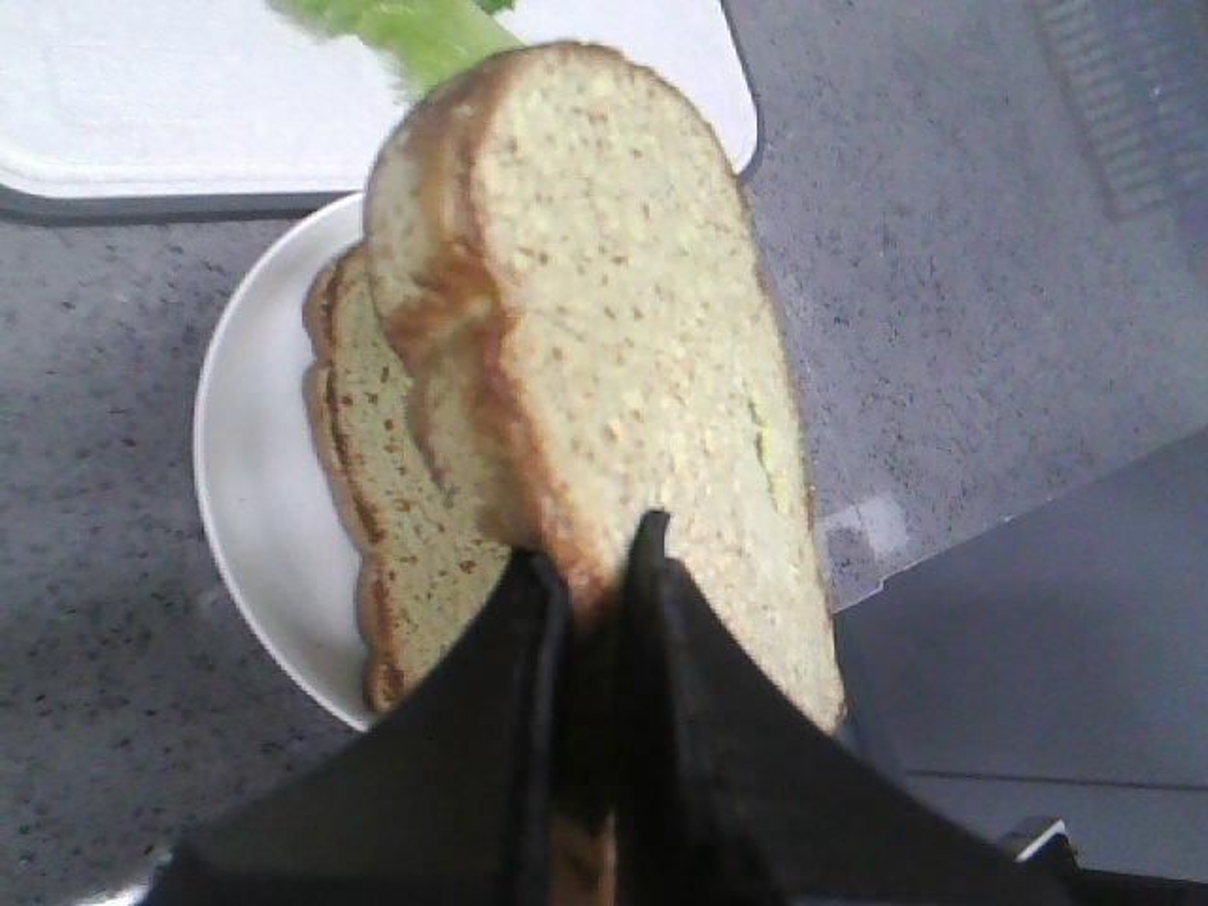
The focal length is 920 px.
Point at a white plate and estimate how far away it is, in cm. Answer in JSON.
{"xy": [287, 557], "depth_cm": 25.7}
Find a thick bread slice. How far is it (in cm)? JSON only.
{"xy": [576, 310], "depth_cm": 11.9}
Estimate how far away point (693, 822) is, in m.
0.070
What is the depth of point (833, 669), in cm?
17.1
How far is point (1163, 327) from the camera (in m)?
0.575
